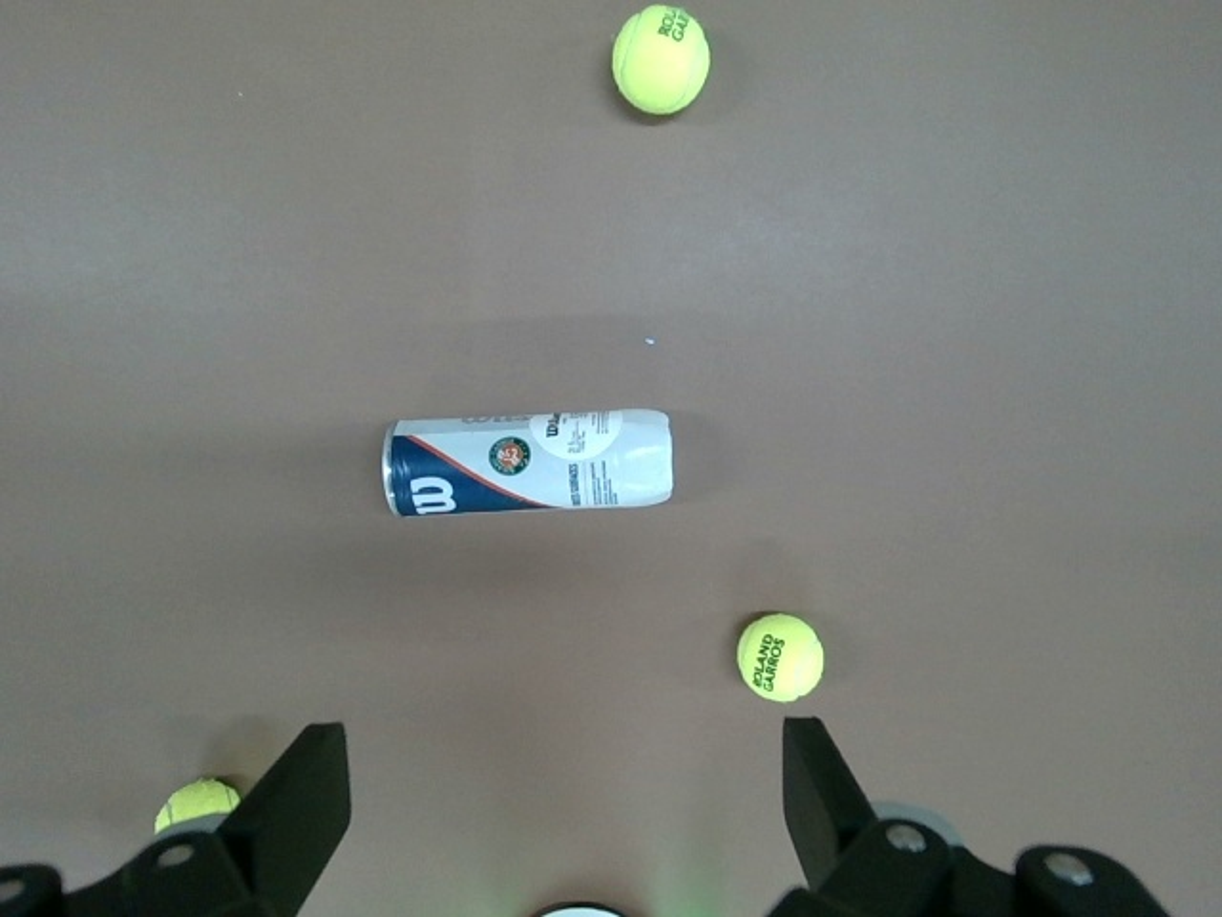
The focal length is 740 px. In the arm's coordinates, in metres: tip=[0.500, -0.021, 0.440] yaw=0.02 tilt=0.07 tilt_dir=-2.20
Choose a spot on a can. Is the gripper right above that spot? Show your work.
Can: pixel (596, 459)
Spot straight below the gripper: (616, 455)
Offset right in the image: about -0.014 m
Offset up in the image: about -0.003 m
Image right, in the arm's axes = (cos(yaw), sin(yaw)) = (cos(0.02), sin(0.02)) = (1.000, 0.020)
Image up, in the arm's axes = (-sin(yaw), cos(yaw)) = (-0.020, 1.000)
Move = offset right * image right + offset up * image up = -0.014 * (1.000, 0.020) + (-0.003) * (-0.020, 1.000) = (-0.014, -0.003) m
Target = tip + move = (0.500, -0.021) + (-0.014, -0.003) = (0.486, -0.024) m
Length of the move = sqrt((-0.014)^2 + (-0.003)^2) = 0.014 m
Lined up (within 0.02 m)? 0.014 < 0.02, so yes
